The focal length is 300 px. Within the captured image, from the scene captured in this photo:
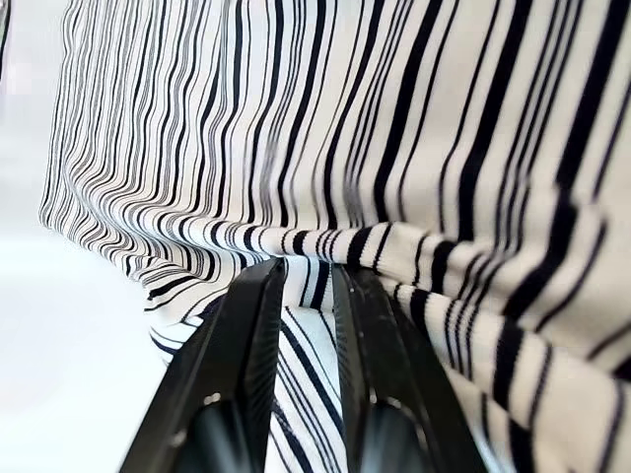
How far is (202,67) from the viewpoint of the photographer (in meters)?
0.15

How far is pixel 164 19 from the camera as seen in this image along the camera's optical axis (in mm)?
175

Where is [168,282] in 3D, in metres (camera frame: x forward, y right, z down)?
(0.154, -0.077, 0.015)

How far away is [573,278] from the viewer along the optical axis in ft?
0.24

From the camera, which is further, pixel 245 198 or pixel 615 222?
pixel 245 198

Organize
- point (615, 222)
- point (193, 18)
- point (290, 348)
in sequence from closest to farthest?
point (615, 222) → point (290, 348) → point (193, 18)

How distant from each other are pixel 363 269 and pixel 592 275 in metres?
0.06

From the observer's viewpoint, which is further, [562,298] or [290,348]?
[290,348]

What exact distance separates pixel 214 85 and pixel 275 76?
0.134ft

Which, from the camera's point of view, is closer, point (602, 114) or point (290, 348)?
point (602, 114)

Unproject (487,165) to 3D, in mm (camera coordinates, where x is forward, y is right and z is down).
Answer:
(81, 46, -24)

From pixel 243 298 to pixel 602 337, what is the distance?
87mm

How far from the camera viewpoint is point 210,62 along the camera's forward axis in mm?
145

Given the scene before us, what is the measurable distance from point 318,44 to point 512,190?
8.3cm

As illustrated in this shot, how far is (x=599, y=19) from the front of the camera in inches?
2.90

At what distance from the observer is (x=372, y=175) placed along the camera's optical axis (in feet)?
0.31

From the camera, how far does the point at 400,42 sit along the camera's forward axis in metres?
0.09

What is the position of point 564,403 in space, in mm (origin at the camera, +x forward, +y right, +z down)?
(69, 58, 35)

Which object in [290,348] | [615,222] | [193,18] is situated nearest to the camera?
[615,222]

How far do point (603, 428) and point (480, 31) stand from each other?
103mm

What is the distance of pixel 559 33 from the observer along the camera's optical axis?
0.253 feet

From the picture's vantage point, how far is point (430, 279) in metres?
0.08

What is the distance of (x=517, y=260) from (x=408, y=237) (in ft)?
0.09
